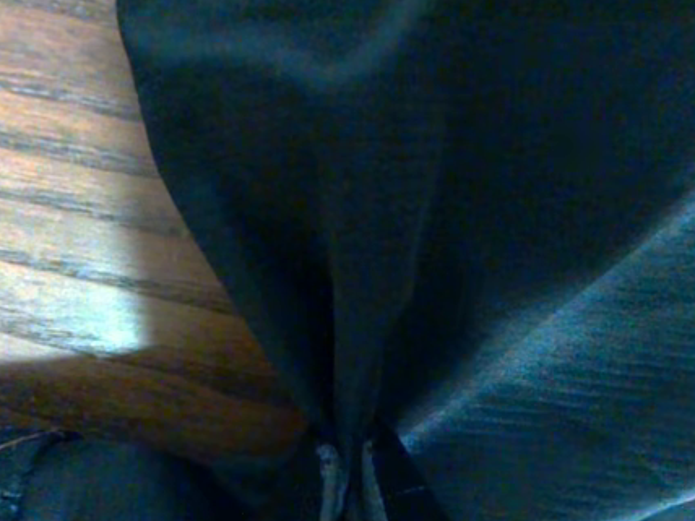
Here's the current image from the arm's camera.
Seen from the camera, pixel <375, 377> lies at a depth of 9.9 centimetres.
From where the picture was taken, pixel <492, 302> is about 9.7 centimetres away.
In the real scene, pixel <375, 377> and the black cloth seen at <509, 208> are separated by 4.0 centimetres, point to point.
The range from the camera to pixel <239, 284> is 9.5 centimetres.
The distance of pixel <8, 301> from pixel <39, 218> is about 1.7 centimetres.
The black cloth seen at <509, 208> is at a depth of 9.5 centimetres.
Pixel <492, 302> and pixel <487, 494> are 4.5 centimetres apart.
